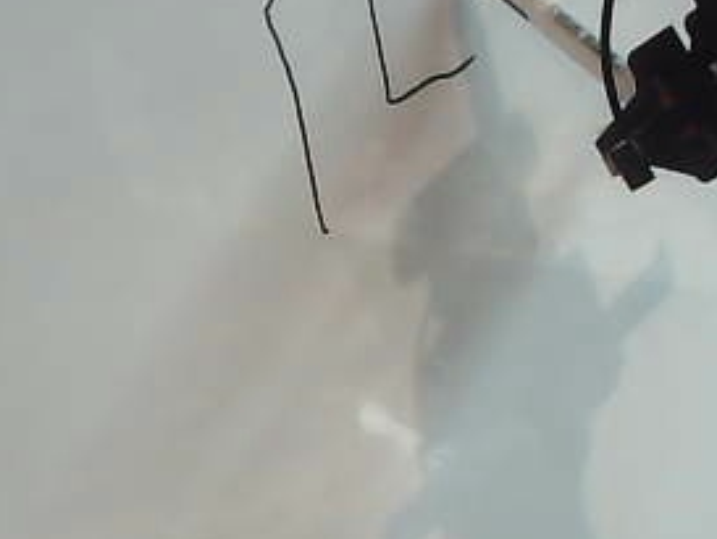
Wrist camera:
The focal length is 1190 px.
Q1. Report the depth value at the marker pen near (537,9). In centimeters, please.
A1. 57.4

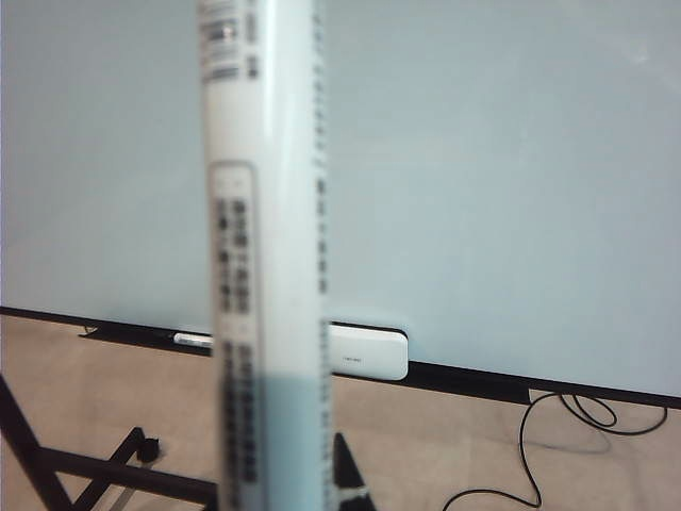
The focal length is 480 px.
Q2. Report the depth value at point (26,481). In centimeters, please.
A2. 129.6

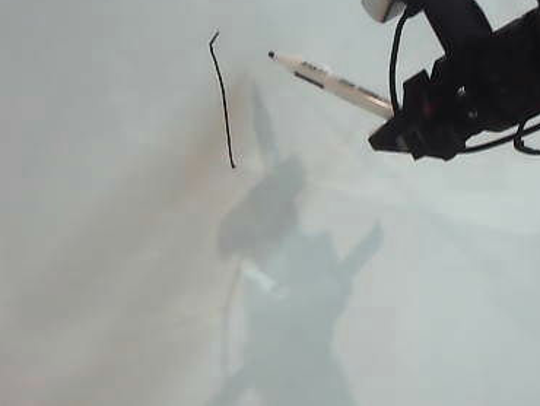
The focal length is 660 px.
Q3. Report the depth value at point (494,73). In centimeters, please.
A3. 40.5

